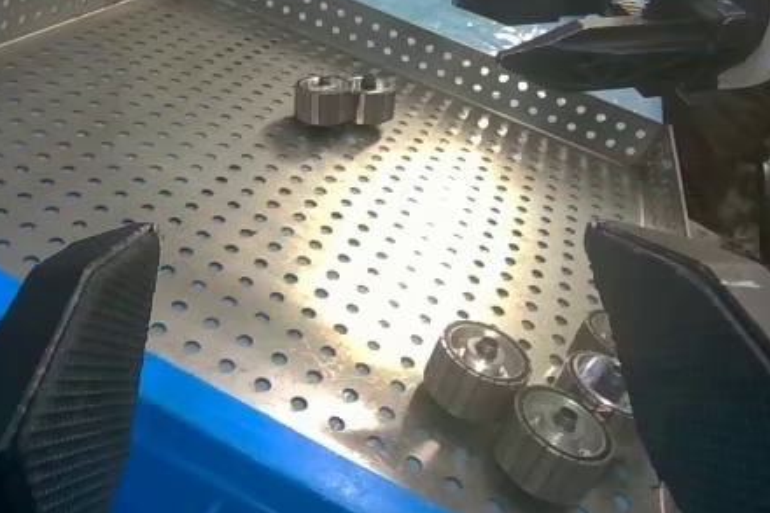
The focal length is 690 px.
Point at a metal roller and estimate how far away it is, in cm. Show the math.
Position in the image: (478, 365)
Opposite edges: (436, 346), (511, 396)
Size in pixels = sqrt((511 - 436)^2 + (396 - 346)^2) = 90 px
Actual size ≈ 3.1 cm
Distance from the camera = focal length * actual size / size in pixels = 690 * 3.1 / 90 = 23.8 cm
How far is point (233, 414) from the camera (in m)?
0.165
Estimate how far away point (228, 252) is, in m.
0.302
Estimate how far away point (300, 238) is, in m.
0.325
